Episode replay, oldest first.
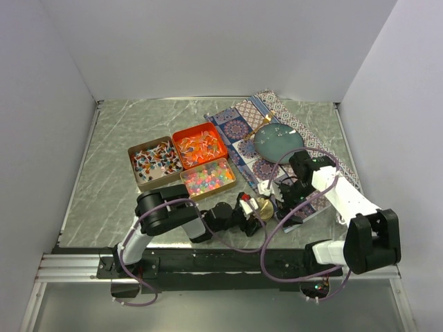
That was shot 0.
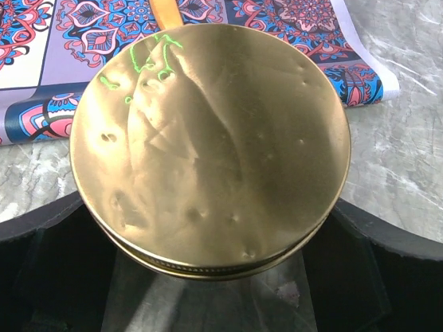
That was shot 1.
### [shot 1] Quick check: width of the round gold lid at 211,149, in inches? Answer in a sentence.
A grasp on the round gold lid at 211,149 requires a jaw opening of about 3.0 in.

